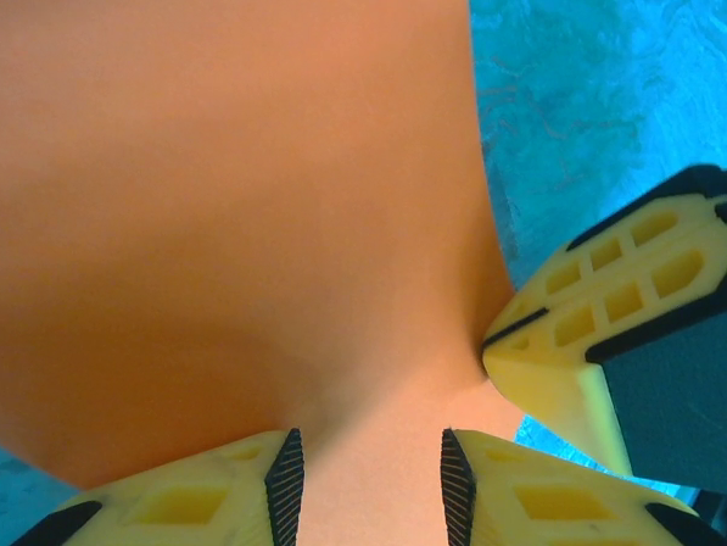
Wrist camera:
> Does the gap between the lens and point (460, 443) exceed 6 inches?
no
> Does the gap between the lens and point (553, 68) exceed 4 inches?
yes
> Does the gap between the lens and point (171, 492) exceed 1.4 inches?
yes
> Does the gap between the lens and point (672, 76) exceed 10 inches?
no
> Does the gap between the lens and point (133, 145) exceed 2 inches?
yes
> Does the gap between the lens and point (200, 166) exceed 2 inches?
yes
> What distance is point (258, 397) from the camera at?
3.6 inches
